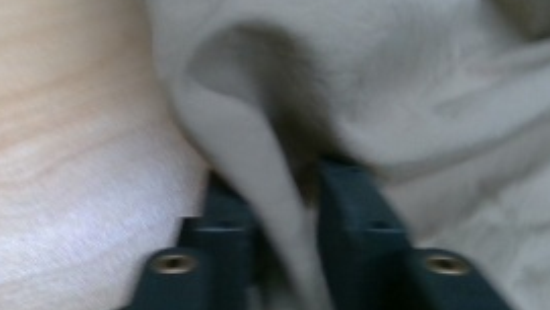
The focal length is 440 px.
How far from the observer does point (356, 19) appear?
3.97 inches

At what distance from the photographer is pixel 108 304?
0.392 ft

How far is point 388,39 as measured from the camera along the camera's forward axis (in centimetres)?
10.9

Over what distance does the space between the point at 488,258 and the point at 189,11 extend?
10.0cm

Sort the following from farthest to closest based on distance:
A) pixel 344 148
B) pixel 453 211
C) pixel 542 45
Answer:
pixel 542 45 → pixel 453 211 → pixel 344 148

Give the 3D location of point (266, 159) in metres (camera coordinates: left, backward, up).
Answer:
(0.002, -0.096, -0.001)

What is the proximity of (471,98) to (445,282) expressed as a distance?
9.9 centimetres

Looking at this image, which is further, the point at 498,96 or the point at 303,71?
the point at 498,96

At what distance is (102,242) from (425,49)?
4.49 inches

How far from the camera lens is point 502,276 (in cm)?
12.0

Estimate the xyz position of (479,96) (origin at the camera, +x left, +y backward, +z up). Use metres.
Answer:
(-0.067, -0.151, 0.019)

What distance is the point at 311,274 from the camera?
0.313 ft

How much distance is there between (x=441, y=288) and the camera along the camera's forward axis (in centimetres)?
6.5

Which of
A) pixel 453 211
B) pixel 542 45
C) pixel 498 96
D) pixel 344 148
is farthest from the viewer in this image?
pixel 542 45

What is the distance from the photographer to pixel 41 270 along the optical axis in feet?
0.397

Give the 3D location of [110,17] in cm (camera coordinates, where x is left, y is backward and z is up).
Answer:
(6.3, -16.7, 5.3)

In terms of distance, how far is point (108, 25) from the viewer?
0.165m

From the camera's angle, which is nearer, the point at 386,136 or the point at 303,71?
the point at 303,71

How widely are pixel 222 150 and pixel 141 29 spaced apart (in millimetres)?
96

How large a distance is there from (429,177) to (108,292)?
9.7cm

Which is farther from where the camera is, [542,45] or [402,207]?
[542,45]

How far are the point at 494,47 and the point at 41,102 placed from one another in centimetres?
16.6

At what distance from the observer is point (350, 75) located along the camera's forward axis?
0.099 metres
